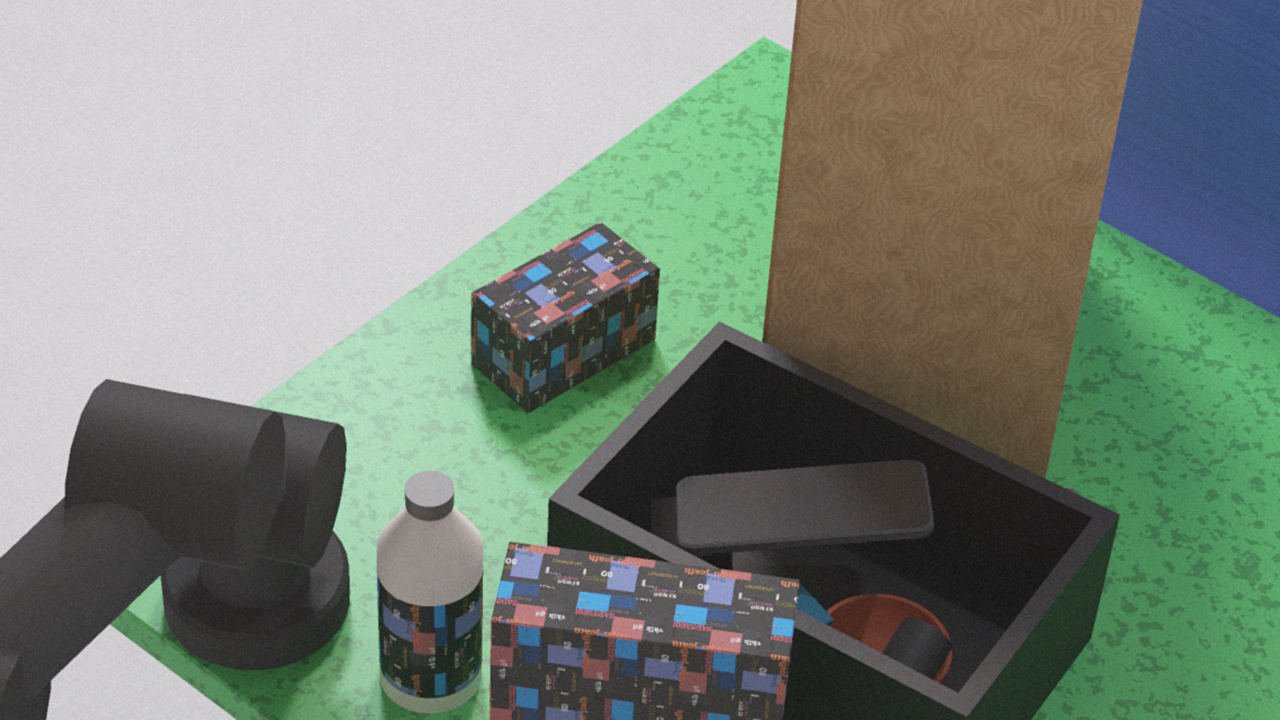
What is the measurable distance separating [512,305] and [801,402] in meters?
0.23

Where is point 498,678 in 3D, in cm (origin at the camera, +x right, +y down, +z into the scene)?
(-8.1, 18.3, 170.1)

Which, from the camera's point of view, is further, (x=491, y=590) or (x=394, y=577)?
(x=491, y=590)

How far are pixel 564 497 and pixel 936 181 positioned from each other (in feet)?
1.01

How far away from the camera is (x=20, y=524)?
2.95 meters

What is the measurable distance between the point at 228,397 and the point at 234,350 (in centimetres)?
7.1

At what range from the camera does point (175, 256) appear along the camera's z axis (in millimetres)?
3244

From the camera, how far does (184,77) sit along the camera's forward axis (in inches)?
136.45

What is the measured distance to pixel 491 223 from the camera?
10.846 feet

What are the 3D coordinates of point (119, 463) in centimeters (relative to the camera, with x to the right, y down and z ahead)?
(-29.0, 5.8, 164.9)

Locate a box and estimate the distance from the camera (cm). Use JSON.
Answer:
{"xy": [564, 316], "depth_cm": 204.3}

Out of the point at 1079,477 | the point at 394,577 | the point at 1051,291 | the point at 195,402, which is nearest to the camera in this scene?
the point at 195,402

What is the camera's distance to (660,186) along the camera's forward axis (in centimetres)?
225.4

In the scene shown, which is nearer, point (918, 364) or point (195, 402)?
point (195, 402)

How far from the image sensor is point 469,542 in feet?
5.92

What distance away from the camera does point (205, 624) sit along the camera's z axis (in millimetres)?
1876

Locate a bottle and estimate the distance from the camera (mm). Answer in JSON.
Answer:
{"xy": [430, 599], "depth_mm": 1801}

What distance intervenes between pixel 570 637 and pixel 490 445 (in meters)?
0.40

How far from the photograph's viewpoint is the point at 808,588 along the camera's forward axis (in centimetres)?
196.3
